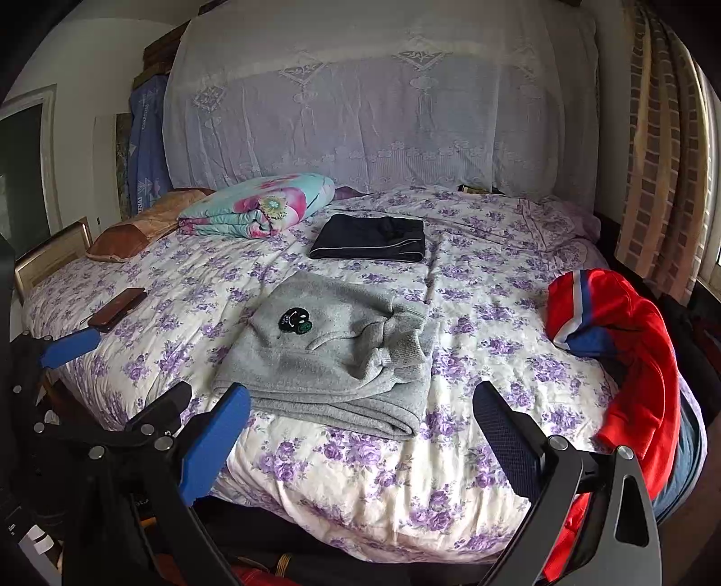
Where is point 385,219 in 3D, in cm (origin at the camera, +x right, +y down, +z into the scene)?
(6.1, -23.6, 72.6)

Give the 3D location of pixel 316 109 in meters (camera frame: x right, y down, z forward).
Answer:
(-0.175, -0.750, 0.852)

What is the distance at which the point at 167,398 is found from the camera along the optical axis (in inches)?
4.43

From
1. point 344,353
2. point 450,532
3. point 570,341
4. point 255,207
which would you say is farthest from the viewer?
point 255,207

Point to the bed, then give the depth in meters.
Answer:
[451, 505], 0.203 meters

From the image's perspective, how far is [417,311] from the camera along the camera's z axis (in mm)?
321

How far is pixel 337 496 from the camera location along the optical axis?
0.218 meters

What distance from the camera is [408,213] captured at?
843mm

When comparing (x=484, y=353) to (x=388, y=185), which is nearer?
(x=484, y=353)

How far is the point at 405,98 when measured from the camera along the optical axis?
2.504ft

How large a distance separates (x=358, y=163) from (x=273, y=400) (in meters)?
0.933

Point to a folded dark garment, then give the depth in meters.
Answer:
(370, 244), 0.652 meters

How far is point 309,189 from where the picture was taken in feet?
2.847

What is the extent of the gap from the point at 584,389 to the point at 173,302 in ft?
2.349

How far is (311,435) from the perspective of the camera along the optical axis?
0.260 m

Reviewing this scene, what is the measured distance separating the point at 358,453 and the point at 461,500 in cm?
11.4

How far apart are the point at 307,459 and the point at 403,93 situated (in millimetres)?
1055

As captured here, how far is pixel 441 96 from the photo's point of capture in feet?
2.356

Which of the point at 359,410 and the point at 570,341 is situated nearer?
the point at 359,410
